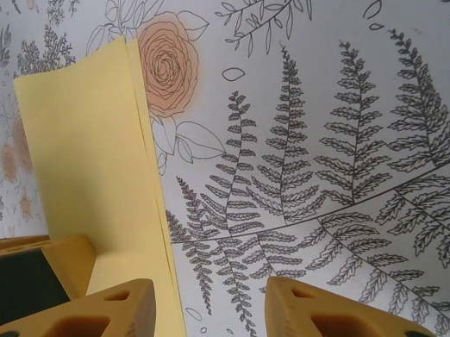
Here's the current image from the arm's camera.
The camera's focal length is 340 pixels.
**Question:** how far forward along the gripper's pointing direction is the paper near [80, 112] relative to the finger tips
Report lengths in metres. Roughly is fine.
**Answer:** Approx. 0.10 metres.

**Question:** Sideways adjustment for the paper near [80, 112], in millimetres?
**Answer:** For the paper near [80, 112]: 67 millimetres left.

